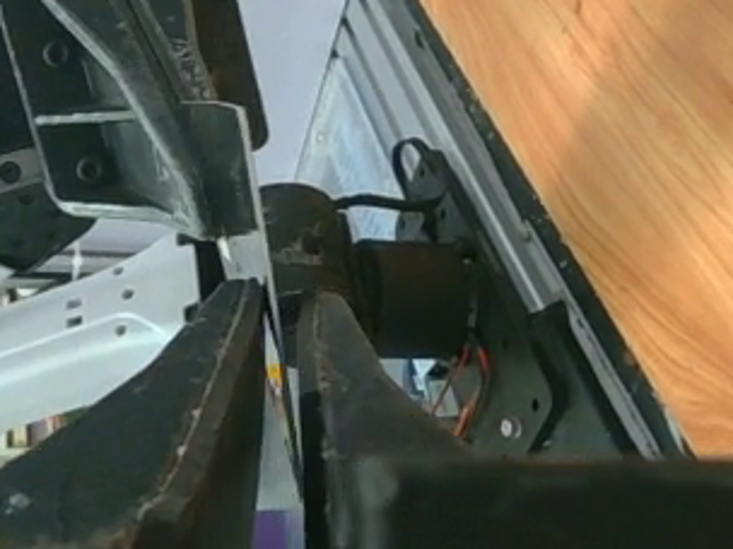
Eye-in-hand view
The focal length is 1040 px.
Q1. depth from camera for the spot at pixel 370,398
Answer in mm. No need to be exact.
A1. 99 mm

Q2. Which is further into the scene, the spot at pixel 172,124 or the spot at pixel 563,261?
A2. the spot at pixel 563,261

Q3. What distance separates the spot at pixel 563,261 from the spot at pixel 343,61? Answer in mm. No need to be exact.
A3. 338 mm

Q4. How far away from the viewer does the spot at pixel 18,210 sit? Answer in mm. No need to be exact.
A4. 376 mm

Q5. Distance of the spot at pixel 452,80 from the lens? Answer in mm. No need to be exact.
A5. 611 mm

